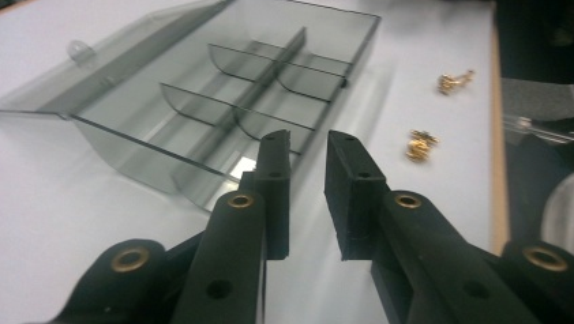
<question>What depth does the camera see the box at (224,87) at? Answer in cm. No need to be exact. Answer in JSON.</question>
<answer>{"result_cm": 24}</answer>
<question>Distance from the box at (224,87) to the point at (190,104)? Answer in cm. No need to be exact. Answer in JSON.</question>
<answer>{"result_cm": 4}</answer>
<question>i need the depth for the point at (565,121)
Answer in cm. No need to be exact. Answer in JSON.</question>
<answer>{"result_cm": 109}</answer>
<question>Not the pixel distance, the real one: how far is the point at (469,12) from the point at (284,136)? Answer in cm. No need to be exact. Answer in JSON.</question>
<answer>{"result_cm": 35}</answer>
<question>Determine whether the point at (190,104) is positioned at a distance of less than 10 centimeters from the camera. Answer in JSON.</question>
<answer>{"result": false}</answer>
<question>From the camera, how far is the point at (453,159)? Answer in cm. No need to be exact. Answer in JSON.</question>
<answer>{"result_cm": 19}</answer>
<question>How far is the point at (284,136) from where the picture was taken? Answer in cm. No need to be exact. Answer in JSON.</question>
<answer>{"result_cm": 10}</answer>
<question>Report the point-to-point distance between the point at (522,191) and the point at (323,309). Answer in cm. No need to be exact. Answer in JSON.</question>
<answer>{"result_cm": 25}</answer>
